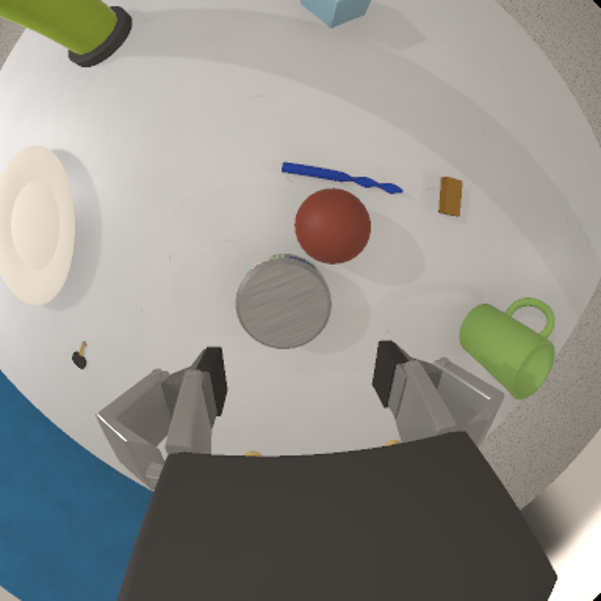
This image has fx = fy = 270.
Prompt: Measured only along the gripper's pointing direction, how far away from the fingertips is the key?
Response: approximately 15.3 centimeters

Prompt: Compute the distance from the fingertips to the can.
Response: approximately 11.0 centimeters

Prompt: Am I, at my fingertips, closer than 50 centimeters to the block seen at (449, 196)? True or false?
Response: true

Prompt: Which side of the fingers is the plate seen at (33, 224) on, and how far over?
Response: 33.0 centimeters left

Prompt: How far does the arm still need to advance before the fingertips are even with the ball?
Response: approximately 8.1 centimeters

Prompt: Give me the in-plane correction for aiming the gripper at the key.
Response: 28.4 centimeters left and 9.9 centimeters down

